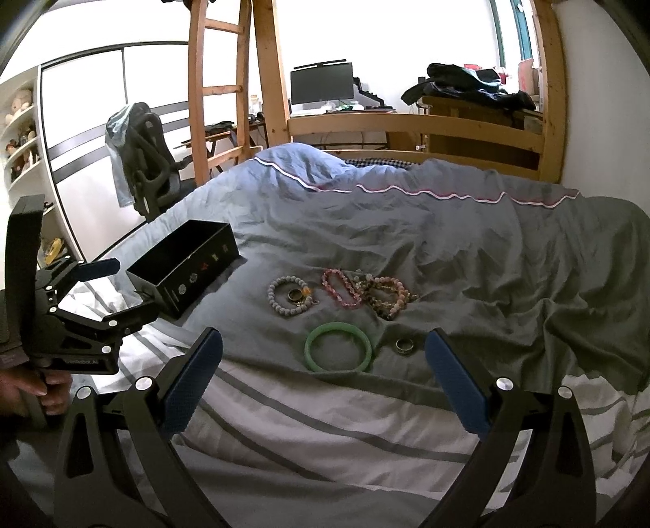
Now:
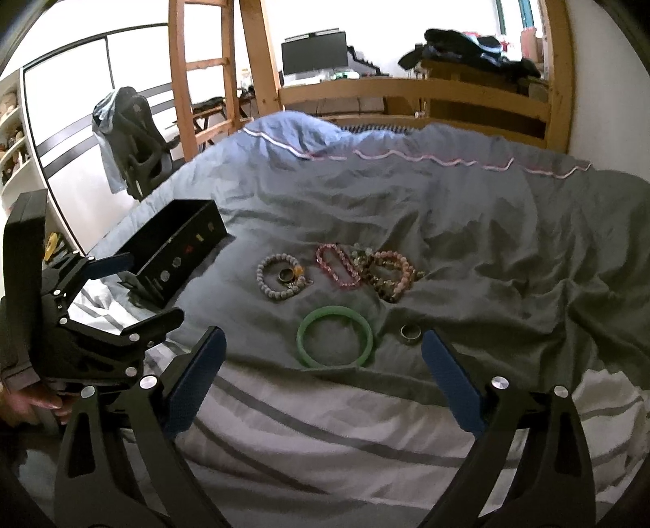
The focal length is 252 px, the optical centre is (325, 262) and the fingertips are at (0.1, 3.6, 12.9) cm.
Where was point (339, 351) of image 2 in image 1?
[341, 361]
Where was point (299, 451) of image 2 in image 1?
[306, 440]
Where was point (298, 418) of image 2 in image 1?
[306, 414]
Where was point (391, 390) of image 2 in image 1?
[388, 391]
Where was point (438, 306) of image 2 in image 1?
[428, 322]
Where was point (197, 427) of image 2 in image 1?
[213, 420]
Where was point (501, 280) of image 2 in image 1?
[487, 301]
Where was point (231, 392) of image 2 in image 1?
[245, 391]
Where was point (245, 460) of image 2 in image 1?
[256, 448]
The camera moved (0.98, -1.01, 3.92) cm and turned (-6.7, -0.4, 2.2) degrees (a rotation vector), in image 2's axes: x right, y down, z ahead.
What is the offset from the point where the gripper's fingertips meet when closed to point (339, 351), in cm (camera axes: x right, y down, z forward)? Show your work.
Same point in image 1: (341, 361)
Lens distortion: small
Without the rotation = (341, 361) rotated by (6.7, 0.4, -2.2) degrees = (345, 328)
Parallax in y = 328 - 351 = -23 px
Pixels from centre = 328 - 262 = 66 px
Depth = (focal length · move down - pixels from centre · move ahead) / parallax = (252 · (-1.01) - 66 · 3.92) / (-23) = (-254.52 - 258.72) / (-23) = -513.24 / (-23) = 22.3 cm
Right of the camera ≈ 1.3 cm
Down from the camera ≈ 8.3 cm
Offset = (right, down, depth) - fingertips = (1.3, 8.3, 22.3) - (0.1, 3.6, 12.9) = (1.2, 4.7, 9.4) cm
Is that point where the fingertips would close? no
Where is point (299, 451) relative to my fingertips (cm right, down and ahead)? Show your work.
Same point in image 1: (306, 440)
Lens distortion: too large to triangulate
Depth by eye ≈ 14.0 cm
Right of the camera ≈ -1.8 cm
Down from the camera ≈ 13.3 cm
Offset = (right, down, depth) - fingertips = (-1.8, 13.3, 14.0) - (0.1, 3.6, 12.9) = (-1.9, 9.7, 1.1) cm
Is that point where the fingertips would close? no
